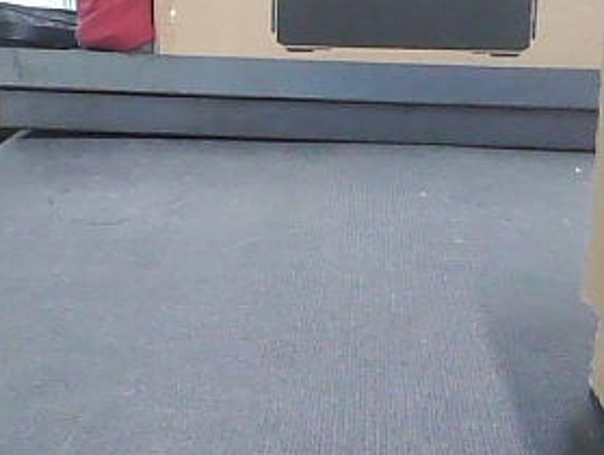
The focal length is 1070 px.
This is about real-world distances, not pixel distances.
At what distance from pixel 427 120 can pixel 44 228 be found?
1.307 feet

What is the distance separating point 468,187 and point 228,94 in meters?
0.249

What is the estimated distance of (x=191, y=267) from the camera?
0.666 m

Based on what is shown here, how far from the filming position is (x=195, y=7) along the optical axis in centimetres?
97.5

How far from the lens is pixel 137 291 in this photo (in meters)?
0.626

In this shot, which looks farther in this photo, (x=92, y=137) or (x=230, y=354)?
(x=92, y=137)

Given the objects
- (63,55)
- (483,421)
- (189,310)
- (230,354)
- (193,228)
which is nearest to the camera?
(483,421)

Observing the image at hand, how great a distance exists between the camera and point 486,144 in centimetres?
98.9

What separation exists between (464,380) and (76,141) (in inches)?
21.70

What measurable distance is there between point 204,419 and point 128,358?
0.247 feet

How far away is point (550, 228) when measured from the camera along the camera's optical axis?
0.759 meters

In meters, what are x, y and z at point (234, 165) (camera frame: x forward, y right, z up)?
(0.905, -0.057, 0.052)

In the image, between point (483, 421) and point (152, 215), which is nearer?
point (483, 421)

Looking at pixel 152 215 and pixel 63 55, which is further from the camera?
pixel 63 55

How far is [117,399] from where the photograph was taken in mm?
492

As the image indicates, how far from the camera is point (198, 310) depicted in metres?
0.598

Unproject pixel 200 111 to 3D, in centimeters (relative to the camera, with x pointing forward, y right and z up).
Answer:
(98.6, -9.4, 10.7)

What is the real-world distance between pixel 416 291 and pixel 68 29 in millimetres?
761

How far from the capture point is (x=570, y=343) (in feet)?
1.872

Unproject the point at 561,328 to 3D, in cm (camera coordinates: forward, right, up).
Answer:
(59.0, 14.2, -5.5)

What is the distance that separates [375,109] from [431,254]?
0.310 m

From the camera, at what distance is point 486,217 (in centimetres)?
78.5

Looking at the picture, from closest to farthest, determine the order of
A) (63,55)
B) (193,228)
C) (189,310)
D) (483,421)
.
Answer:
(483,421), (189,310), (193,228), (63,55)
